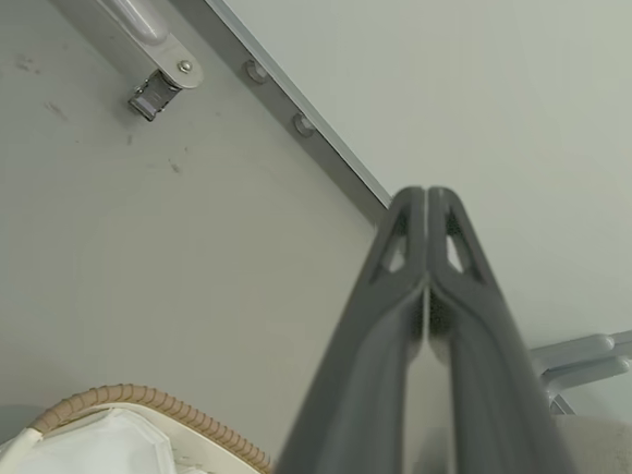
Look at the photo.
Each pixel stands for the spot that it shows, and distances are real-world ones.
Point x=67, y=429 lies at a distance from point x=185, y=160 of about 0.349 m.
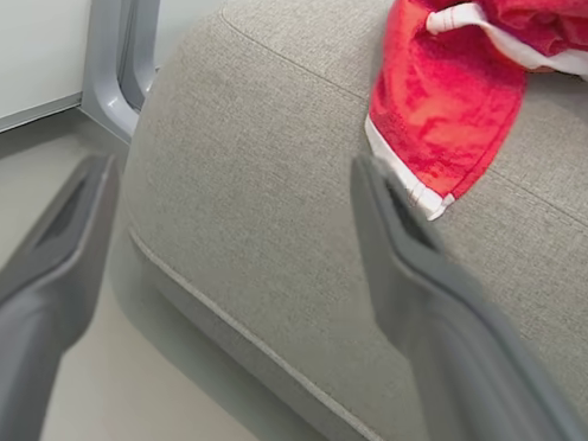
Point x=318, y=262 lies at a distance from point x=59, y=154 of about 0.468 m.
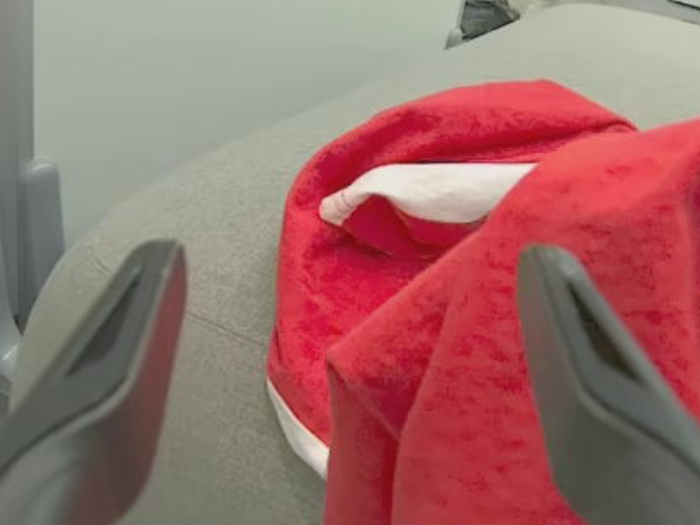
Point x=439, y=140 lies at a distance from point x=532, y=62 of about 0.469 m.
